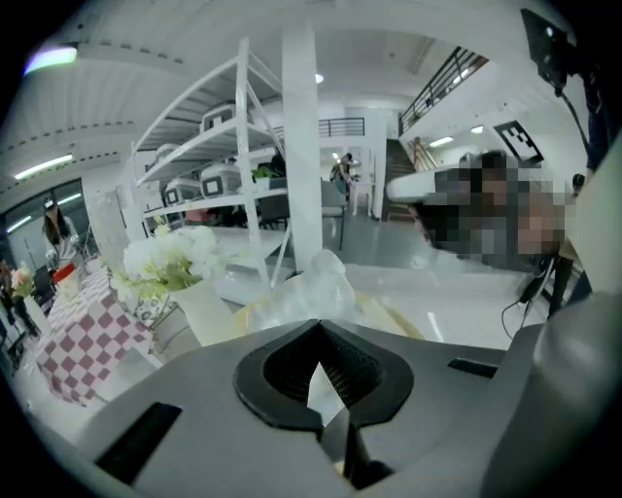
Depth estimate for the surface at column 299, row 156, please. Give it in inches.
Approx. 39.6 inches
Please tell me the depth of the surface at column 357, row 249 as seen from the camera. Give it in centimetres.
Approx. 193.0 centimetres
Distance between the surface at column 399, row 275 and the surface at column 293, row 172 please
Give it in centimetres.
Approx. 138.4 centimetres
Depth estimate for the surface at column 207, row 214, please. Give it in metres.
Approx. 3.034 metres
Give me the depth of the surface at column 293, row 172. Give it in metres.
Approx. 1.063 metres
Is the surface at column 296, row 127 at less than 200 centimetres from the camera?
Yes
